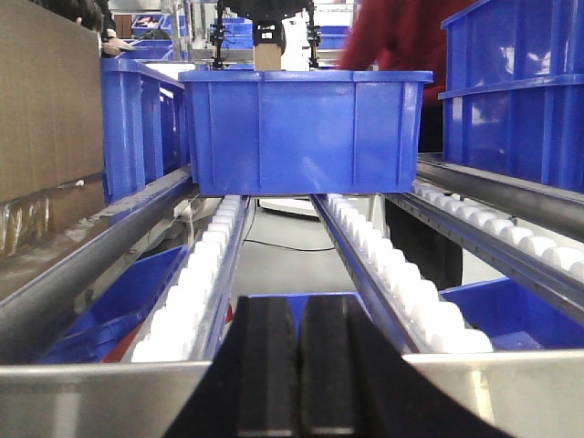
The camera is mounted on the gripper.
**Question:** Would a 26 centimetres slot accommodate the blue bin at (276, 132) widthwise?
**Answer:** yes

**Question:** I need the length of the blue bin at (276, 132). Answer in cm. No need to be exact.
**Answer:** about 33 centimetres

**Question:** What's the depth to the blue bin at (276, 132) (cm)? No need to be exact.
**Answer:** about 64 centimetres

